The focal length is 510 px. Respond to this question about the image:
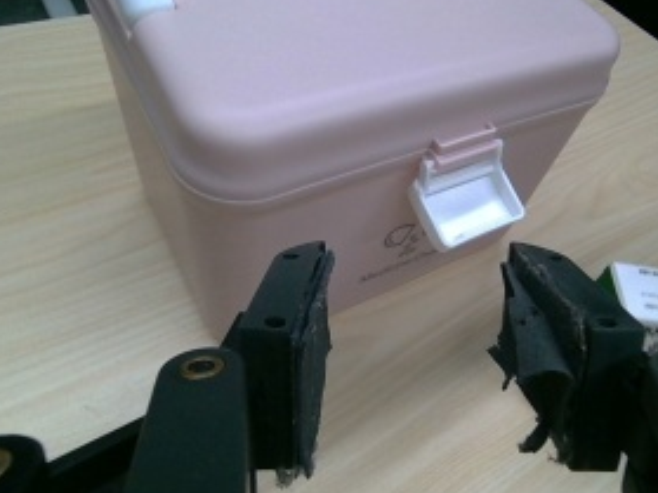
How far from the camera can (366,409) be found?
0.870 ft

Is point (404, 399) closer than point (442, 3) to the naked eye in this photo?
No

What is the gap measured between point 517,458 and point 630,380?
214 millimetres

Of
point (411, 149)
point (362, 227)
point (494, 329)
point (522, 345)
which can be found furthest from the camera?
point (494, 329)

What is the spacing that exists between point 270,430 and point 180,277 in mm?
238

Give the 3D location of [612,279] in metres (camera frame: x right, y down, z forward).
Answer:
(0.122, 0.014, 0.210)

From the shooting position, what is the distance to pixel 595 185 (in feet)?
1.287

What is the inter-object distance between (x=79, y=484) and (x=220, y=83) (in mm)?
133

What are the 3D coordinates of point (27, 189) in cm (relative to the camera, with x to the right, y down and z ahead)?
(-18.2, -3.4, 32.8)

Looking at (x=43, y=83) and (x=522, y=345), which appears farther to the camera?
(x=43, y=83)

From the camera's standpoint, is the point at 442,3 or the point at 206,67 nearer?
the point at 206,67

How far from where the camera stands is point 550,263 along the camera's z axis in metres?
0.094

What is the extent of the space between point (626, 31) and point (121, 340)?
0.600 metres

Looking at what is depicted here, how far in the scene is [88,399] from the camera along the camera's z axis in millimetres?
256

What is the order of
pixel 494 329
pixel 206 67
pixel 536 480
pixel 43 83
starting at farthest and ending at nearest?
pixel 43 83
pixel 494 329
pixel 536 480
pixel 206 67

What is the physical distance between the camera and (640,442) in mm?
68

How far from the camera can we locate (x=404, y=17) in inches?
7.94

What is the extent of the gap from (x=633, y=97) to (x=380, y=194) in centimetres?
40.1

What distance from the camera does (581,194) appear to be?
384mm

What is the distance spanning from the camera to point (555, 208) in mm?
371

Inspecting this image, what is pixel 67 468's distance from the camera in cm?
6.4

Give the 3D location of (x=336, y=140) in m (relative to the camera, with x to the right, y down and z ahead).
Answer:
(0.003, -0.036, 0.175)

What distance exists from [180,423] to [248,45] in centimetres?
15.0
